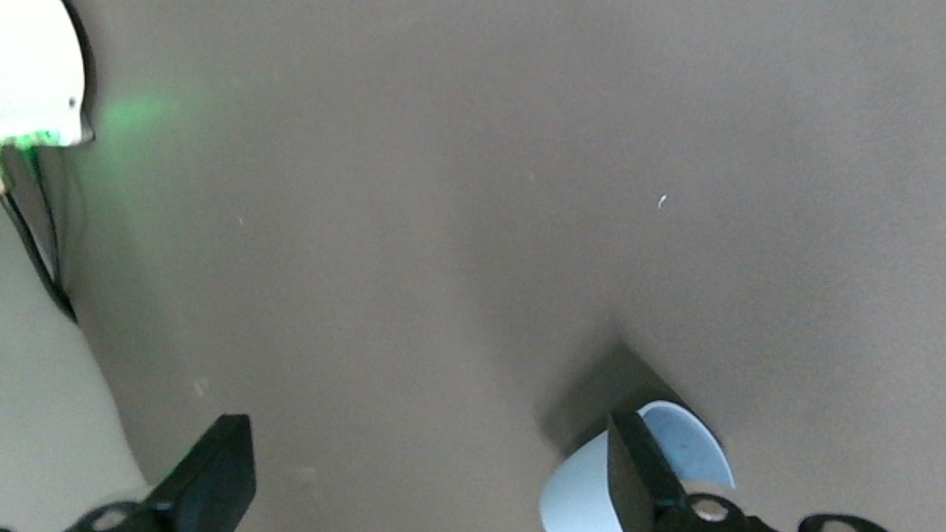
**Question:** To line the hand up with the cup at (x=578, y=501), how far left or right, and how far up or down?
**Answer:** 0.073 metres to the right, 0.118 metres down.

